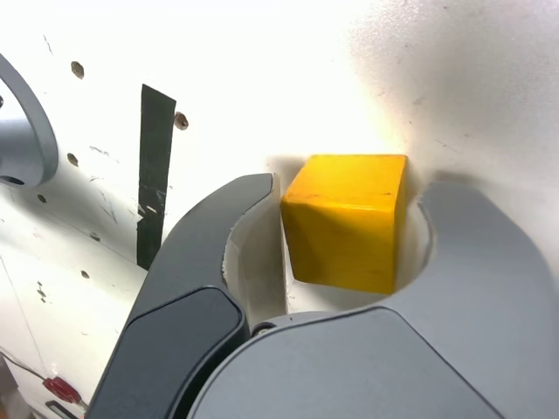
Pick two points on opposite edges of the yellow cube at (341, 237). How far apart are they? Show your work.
True size ≈ 5.5 cm
Edge pixels: (340, 287), (345, 155)
Size in the image = sqrt((345 - 340)^2 + (287 - 155)^2) = 132 px
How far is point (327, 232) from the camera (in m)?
0.120
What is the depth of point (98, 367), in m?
0.452
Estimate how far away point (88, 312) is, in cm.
35.8
